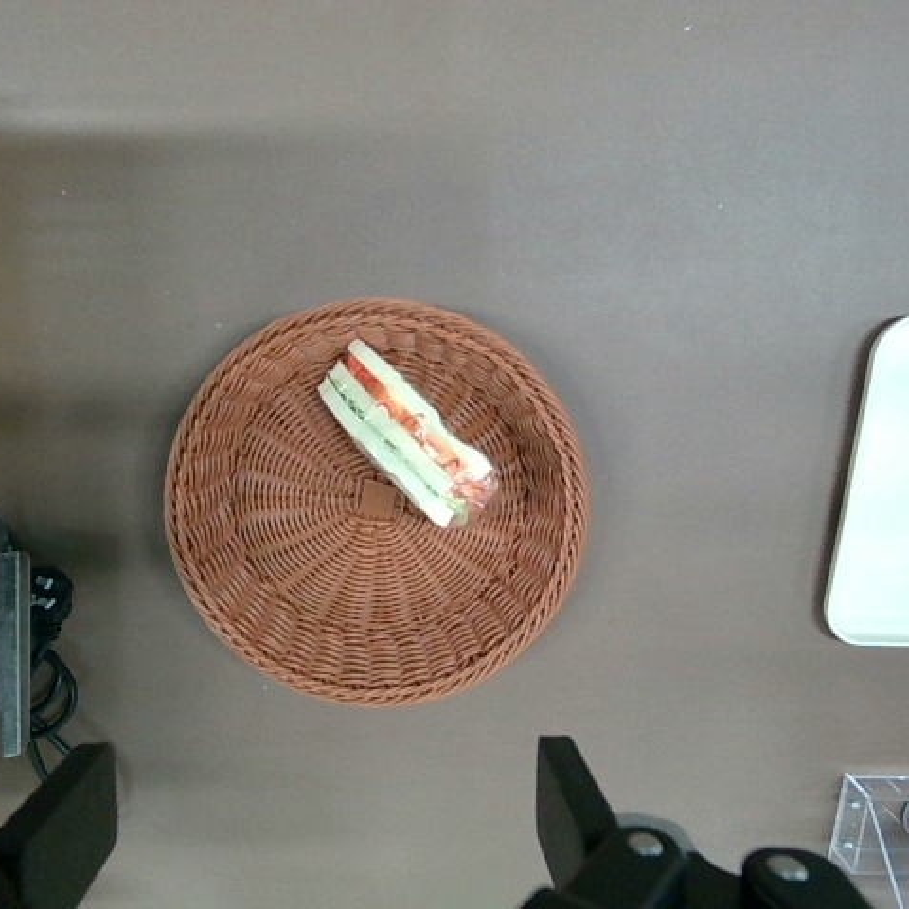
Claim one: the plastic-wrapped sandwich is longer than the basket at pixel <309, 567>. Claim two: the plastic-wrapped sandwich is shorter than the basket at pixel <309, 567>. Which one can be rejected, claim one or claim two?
claim one
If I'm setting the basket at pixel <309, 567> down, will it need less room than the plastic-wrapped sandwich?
no
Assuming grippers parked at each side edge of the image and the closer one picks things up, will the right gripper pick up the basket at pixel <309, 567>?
no
